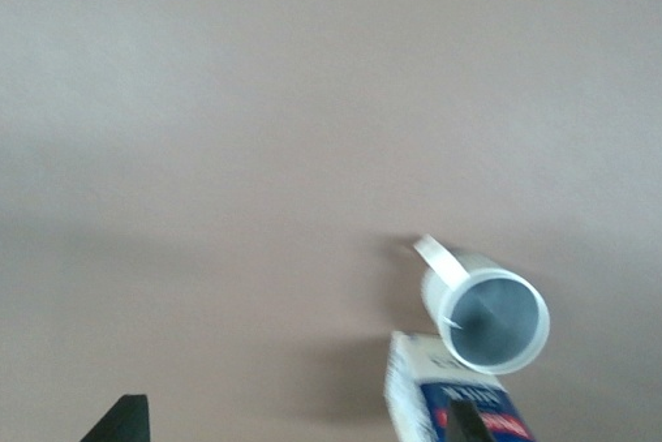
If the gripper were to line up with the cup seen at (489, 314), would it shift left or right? right
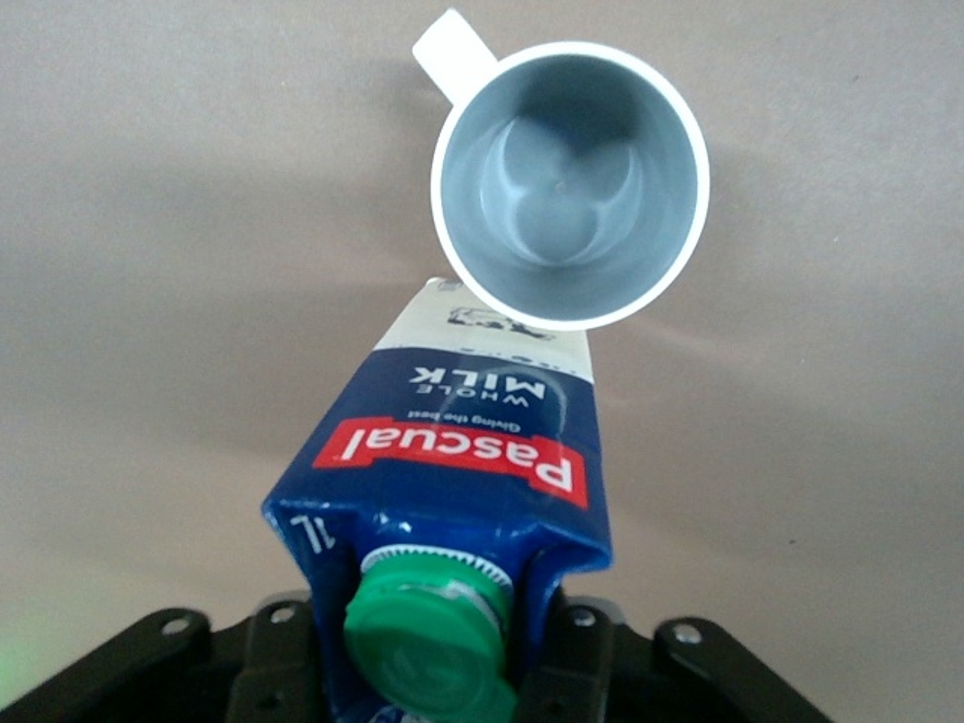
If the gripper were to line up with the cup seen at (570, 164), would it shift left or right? right
